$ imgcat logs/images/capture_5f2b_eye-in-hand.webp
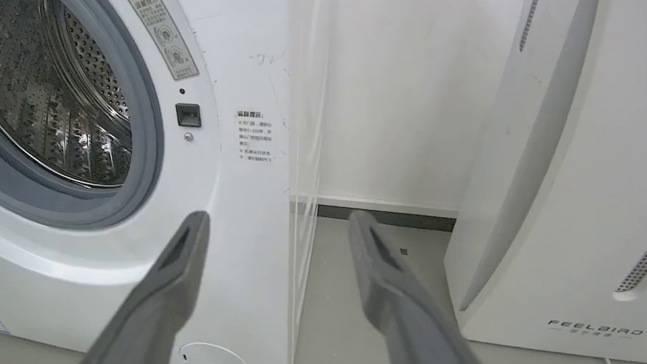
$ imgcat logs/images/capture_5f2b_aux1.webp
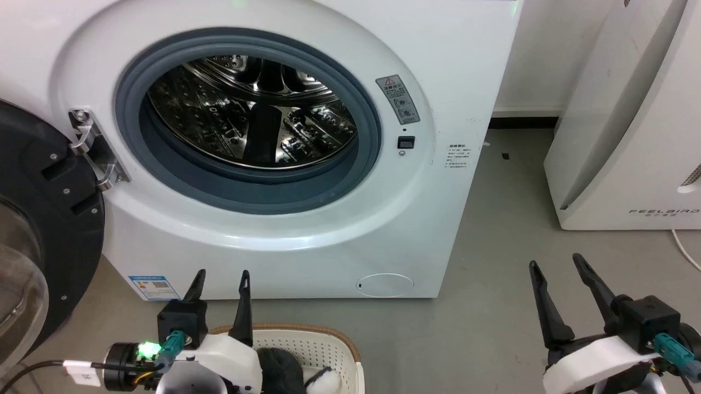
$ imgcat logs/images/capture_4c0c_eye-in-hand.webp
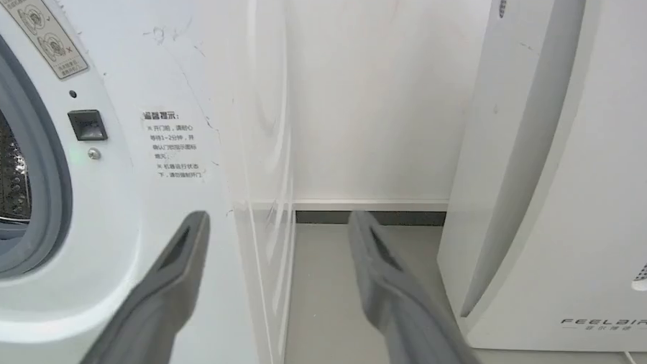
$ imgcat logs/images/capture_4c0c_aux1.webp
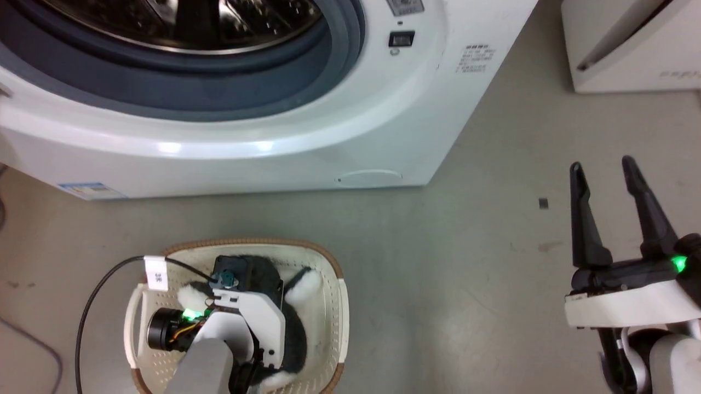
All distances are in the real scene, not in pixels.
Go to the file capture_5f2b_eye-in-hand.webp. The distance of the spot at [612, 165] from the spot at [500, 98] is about 19.3 centimeters.
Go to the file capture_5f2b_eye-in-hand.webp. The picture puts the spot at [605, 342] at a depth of 64.6 centimeters.
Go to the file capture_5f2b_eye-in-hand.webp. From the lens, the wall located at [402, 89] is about 80.0 centimeters away.
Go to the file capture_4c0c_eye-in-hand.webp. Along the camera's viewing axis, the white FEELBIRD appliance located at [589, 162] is 40.6 centimeters out.
